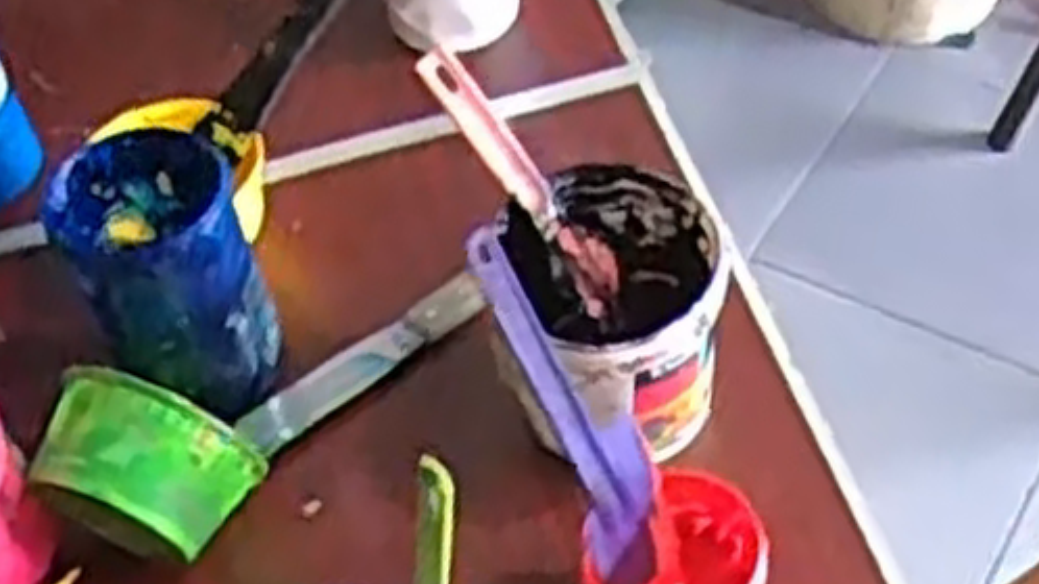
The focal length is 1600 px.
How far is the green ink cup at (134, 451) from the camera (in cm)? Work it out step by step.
Edges: (64, 373), (257, 488)
Real size ~ 11.4 cm
Apparent size = sqrt((257 - 64)**2 + (488 - 373)**2) = 225 px
Distance from the camera = focal length * real size / apparent size = 1600 * 11.4 / 225 = 81.1 cm
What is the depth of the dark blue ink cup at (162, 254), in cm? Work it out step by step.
Edges: (133, 129), (221, 419)
Real size ~ 17.0 cm
Apparent size = sqrt((221 - 133)**2 + (419 - 129)**2) = 303 px
Distance from the camera = focal length * real size / apparent size = 1600 * 17.0 / 303 = 89.8 cm
